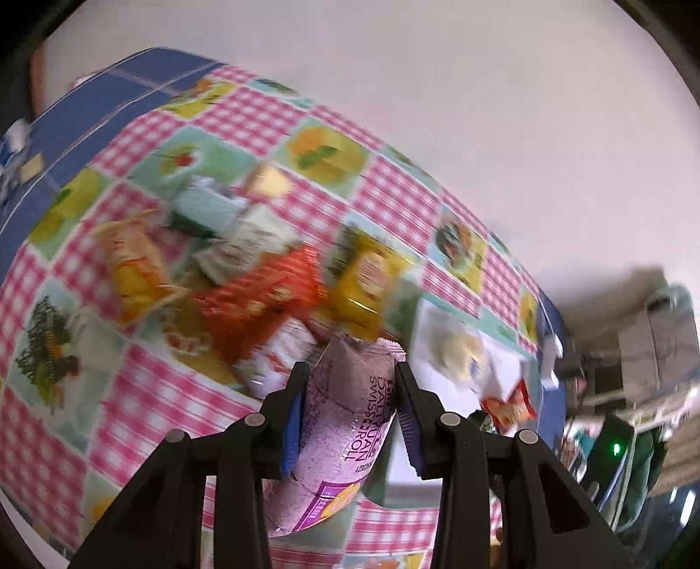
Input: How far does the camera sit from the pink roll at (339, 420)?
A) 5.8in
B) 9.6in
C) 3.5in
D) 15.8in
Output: C
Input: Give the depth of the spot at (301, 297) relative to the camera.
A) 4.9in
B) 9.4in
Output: B
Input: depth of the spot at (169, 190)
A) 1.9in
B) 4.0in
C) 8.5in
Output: C
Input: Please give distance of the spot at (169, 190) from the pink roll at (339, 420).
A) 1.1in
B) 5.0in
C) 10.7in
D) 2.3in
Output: C
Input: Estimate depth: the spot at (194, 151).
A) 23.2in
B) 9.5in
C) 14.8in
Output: B
